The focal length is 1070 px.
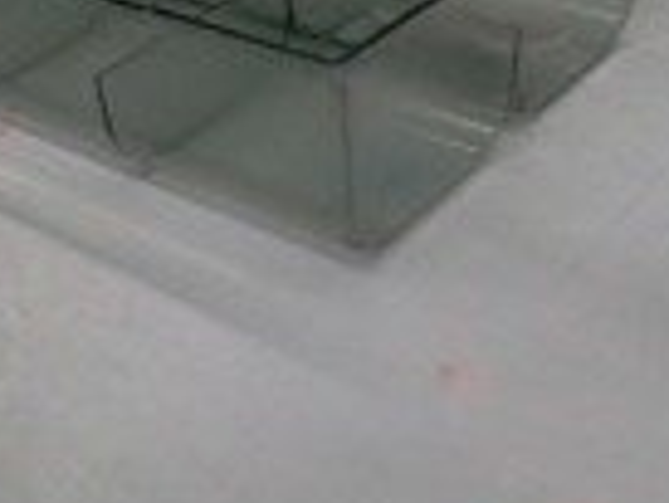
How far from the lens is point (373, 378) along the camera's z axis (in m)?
0.181

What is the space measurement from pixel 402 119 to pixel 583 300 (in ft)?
0.152

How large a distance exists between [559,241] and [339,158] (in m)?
0.050

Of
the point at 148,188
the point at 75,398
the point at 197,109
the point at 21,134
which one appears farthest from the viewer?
the point at 21,134

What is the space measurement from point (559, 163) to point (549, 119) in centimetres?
1.8

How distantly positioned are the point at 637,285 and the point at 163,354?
8.8 centimetres

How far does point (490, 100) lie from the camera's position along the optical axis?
222mm

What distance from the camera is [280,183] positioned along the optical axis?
0.681 feet

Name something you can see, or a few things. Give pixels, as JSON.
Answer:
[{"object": "whole box", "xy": [227, 2]}]

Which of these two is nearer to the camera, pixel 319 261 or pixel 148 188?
pixel 319 261

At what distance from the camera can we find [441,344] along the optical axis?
18.7cm

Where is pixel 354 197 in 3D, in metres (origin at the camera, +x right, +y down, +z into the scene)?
(0.003, -0.009, 0.193)

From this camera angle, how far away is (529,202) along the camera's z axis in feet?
0.721

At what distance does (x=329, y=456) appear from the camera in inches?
6.59

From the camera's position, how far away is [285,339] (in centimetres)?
19.0

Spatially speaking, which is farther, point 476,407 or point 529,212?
point 529,212

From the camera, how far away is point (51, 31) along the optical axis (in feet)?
0.723

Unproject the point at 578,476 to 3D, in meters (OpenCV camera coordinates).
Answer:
(0.038, 0.035, 0.162)
